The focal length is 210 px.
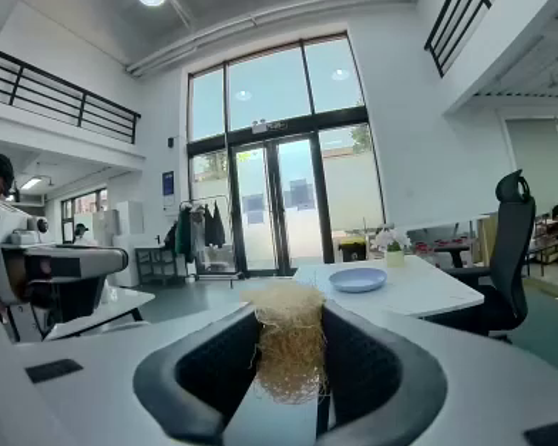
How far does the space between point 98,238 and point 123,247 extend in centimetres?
90.5

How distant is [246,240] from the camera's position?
383.3 cm

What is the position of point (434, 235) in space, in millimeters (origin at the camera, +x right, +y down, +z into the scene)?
(2023, 215, 2425)

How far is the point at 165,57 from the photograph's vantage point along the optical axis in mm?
3484

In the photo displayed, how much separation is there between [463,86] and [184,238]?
4.707m

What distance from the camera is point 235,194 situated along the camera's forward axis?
12.506 feet

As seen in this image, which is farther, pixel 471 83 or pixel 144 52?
pixel 144 52

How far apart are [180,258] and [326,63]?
4.568 meters

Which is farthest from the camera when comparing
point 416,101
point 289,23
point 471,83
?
point 289,23

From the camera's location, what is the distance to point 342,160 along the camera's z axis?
10.964 feet

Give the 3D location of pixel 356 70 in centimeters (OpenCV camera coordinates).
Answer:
(136.8, -268.6, 309.7)

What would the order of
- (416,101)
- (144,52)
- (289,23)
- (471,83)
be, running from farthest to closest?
1. (144,52)
2. (289,23)
3. (416,101)
4. (471,83)

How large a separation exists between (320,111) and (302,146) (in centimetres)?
70.6

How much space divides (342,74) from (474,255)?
362.9 cm

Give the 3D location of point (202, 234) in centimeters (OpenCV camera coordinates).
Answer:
(-126.4, 20.3, 351.0)

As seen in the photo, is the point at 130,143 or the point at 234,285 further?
the point at 130,143

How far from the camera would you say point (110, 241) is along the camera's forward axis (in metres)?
3.858

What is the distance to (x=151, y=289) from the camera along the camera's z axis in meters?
3.487

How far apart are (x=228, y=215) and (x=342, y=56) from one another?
367.3 centimetres

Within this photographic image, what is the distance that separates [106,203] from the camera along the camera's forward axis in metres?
4.690

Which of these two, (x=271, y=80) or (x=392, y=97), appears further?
(x=271, y=80)

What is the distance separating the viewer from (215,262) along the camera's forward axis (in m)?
4.072

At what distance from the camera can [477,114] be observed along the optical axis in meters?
2.360
